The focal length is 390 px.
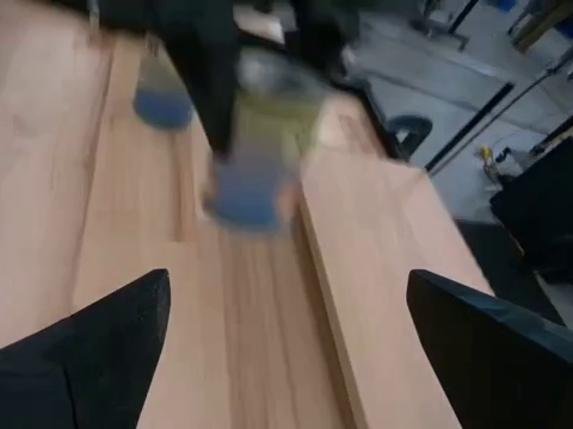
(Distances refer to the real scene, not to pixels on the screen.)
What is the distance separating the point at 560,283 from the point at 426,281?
8.375ft

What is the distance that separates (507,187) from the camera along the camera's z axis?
2344 millimetres

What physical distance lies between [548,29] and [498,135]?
2980 millimetres

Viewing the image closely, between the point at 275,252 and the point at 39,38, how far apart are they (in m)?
0.36

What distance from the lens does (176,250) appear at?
0.33 metres

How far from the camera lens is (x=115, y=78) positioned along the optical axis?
43.2cm

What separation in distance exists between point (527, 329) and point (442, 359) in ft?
0.09

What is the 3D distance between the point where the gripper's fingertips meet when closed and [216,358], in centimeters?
20.3

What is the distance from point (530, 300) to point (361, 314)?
2020 millimetres

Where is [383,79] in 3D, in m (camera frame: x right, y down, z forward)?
(0.731, -1.028, 2.994)

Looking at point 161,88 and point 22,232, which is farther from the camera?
point 161,88

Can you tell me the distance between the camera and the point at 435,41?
4.17 meters

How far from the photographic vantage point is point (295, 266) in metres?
0.37

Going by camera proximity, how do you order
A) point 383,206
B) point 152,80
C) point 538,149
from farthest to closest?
point 538,149
point 383,206
point 152,80

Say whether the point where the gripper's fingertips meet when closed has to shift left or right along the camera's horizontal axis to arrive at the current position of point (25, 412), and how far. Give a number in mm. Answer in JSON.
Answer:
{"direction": "left", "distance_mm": 37}

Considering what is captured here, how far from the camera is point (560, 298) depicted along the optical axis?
6.822 feet

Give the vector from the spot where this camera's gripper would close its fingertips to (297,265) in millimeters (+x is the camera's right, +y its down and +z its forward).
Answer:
(8, 30, 266)

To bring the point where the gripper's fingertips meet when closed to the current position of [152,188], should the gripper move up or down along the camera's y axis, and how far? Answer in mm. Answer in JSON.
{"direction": "up", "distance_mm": 43}

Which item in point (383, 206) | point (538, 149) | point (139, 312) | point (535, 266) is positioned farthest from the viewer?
point (538, 149)

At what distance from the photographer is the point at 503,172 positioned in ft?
8.79

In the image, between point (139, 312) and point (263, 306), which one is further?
point (263, 306)

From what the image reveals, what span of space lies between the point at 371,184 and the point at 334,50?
21.0 cm

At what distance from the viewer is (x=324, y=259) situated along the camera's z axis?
33.3cm

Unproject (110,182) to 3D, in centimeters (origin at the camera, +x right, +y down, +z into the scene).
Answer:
(-16.0, -2.9, 33.9)

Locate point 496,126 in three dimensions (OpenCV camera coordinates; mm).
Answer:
(1689, -711, 3250)

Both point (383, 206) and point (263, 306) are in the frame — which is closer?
point (263, 306)

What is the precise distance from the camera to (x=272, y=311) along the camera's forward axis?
33.1cm
